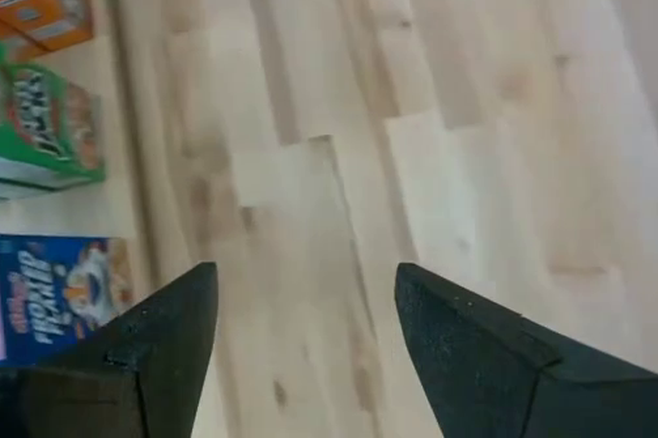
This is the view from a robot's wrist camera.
planar end effector move to the blue boxes at (5, 300) (centimeters; use signs: + is right and up): [-15, -6]
end effector to the blue boxes at (5, 300) axial (centimeters): 9
